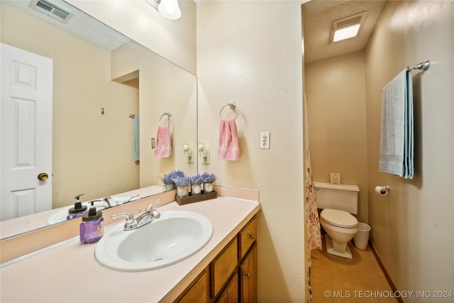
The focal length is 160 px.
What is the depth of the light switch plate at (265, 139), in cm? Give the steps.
Edge pixels: (265, 131), (264, 149)
Physical span: about 12.8 cm
Span in pixels = sqrt((265 - 264)^2 + (149 - 131)^2) = 18 px
Depth = focal length * physical span / span in pixels = 160 * 12.8 / 18 = 113.8 cm
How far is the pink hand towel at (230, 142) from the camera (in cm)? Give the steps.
Edge pixels: (229, 119), (229, 160)
Physical span: about 31.3 cm
Span in pixels = 160 - 119 = 41 px
Depth = focal length * physical span / span in pixels = 160 * 31.3 / 41 = 122.1 cm
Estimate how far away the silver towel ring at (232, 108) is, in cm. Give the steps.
Edge pixels: (219, 113), (238, 113)
Physical span: about 15.6 cm
Span in pixels = 238 - 219 = 19 px
Depth = focal length * physical span / span in pixels = 160 * 15.6 / 19 = 131.4 cm
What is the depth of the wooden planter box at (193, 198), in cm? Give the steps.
Edge pixels: (175, 199), (217, 195)
Physical span: about 31.6 cm
Span in pixels = sqrt((217 - 175)^2 + (199 - 195)^2) = 42 px
Depth = focal length * physical span / span in pixels = 160 * 31.6 / 42 = 120.4 cm
